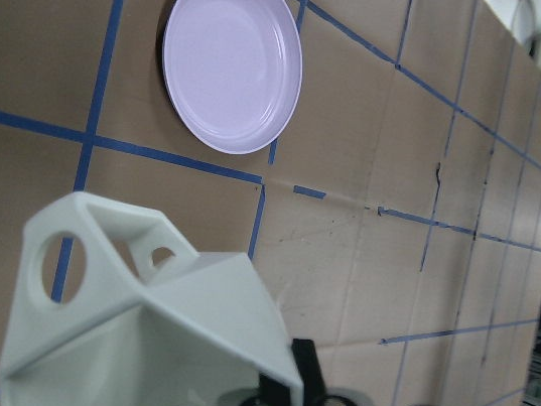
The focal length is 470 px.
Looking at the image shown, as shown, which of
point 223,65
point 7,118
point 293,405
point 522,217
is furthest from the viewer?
point 522,217

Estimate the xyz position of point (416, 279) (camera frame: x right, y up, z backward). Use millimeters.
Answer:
(293, -153, -948)

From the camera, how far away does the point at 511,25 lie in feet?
3.951

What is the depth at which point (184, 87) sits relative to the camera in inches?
18.87

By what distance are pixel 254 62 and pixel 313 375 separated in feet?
1.522

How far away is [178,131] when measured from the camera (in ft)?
1.609

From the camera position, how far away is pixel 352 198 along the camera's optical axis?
2.427ft

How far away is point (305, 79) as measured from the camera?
0.618 metres

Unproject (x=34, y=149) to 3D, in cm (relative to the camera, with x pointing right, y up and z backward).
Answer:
(-20.2, 4.6, -39.2)

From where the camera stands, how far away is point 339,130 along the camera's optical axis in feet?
2.254

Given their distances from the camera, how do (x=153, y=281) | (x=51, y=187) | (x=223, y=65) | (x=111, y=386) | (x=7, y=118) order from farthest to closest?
(x=223, y=65)
(x=51, y=187)
(x=7, y=118)
(x=111, y=386)
(x=153, y=281)

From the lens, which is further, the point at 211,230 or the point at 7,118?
the point at 211,230

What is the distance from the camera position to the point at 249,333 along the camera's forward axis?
5.67 inches

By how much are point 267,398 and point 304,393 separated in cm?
1.2

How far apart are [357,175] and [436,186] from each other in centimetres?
28.4

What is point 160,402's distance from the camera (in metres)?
0.188

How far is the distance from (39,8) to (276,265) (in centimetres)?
41.3

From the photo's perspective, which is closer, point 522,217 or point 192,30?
point 192,30

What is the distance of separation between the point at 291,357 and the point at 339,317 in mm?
647

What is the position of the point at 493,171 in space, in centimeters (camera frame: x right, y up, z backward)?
(54.0, 7.6, -114.5)

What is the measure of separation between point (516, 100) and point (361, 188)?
674 mm

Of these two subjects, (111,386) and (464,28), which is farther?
(464,28)

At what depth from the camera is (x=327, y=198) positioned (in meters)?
0.697
